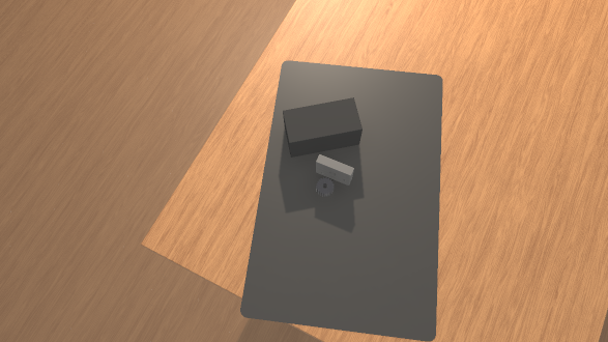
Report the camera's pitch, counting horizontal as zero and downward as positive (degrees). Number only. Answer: 68
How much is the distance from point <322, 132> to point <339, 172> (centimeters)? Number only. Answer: 10.1
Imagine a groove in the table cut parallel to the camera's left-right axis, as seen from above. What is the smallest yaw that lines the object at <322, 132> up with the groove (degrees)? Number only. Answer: 11
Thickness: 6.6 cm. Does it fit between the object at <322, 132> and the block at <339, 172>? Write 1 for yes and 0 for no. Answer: 0
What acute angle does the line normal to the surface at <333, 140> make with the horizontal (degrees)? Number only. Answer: 1
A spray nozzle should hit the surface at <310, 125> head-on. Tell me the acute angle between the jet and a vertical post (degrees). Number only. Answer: 0
